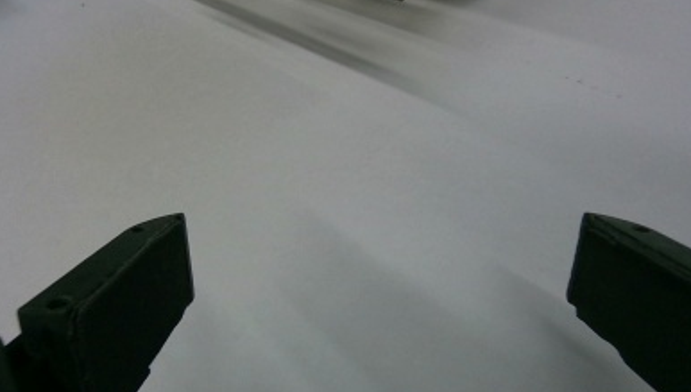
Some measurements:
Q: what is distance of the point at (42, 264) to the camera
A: 15.7 cm
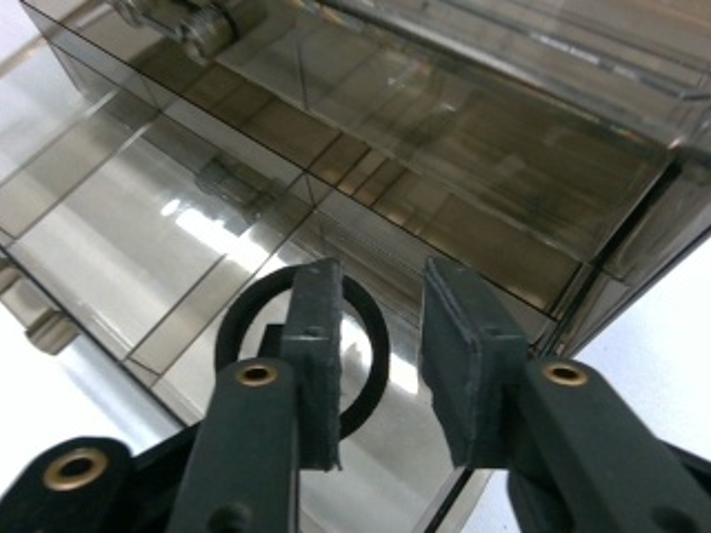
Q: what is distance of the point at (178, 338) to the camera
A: 16.5 cm
